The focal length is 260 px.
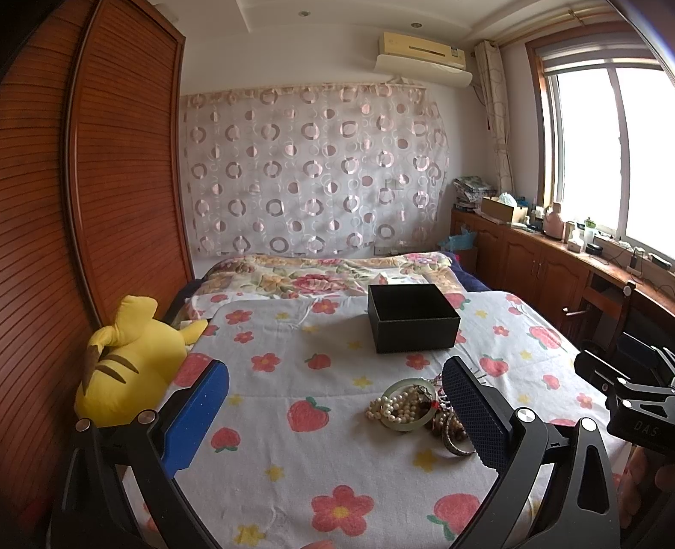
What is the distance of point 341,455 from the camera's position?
22.0 cm

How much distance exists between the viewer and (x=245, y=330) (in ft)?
1.429

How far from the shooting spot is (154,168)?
866 millimetres

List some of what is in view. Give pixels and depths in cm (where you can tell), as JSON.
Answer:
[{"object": "wooden wardrobe", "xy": [78, 209]}, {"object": "green bangle", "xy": [406, 425]}, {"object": "yellow plush toy", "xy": [130, 363], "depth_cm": 44.4}, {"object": "pearl strand", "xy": [393, 408]}]

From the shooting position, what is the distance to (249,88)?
66.31 inches

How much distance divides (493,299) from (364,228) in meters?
1.792

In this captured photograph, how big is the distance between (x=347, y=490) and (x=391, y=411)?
0.341ft

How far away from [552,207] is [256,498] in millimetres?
2013

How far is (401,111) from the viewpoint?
1888mm

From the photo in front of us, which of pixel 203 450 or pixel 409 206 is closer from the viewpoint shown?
pixel 203 450

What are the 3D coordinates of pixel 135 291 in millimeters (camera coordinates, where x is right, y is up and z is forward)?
(-737, -54, 752)

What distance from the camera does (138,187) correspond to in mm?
759

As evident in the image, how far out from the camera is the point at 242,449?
21.9 centimetres

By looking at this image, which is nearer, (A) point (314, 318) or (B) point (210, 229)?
(A) point (314, 318)

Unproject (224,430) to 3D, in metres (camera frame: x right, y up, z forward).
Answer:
(-0.129, -0.175, 0.241)

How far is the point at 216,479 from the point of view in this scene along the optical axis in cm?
17.9

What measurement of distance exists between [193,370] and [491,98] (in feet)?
8.530

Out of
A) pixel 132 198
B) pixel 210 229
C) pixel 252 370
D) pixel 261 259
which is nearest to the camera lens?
pixel 252 370
